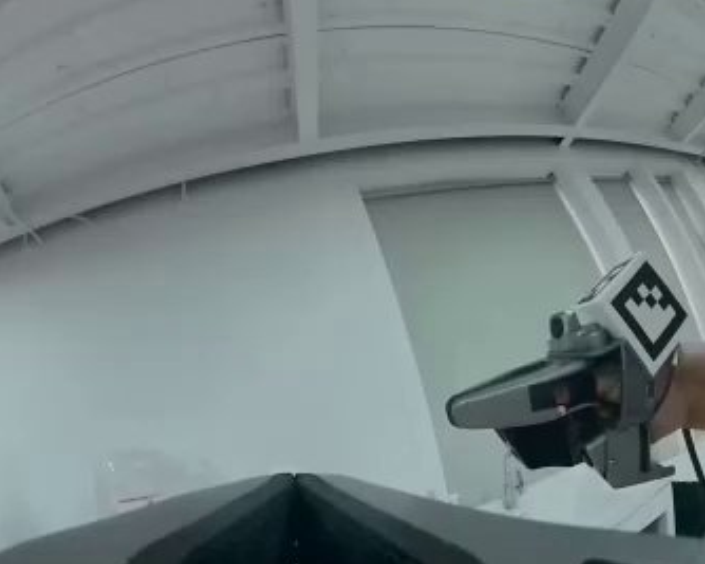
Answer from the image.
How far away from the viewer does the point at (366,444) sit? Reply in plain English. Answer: Roughly 1.17 m from the viewpoint.
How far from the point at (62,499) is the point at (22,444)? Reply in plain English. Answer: Roughly 0.37 m.
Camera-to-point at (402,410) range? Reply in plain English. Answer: It's about 1.24 m away.
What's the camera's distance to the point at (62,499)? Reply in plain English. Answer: 0.86 m.
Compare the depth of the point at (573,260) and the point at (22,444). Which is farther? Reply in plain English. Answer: Probably the point at (573,260).
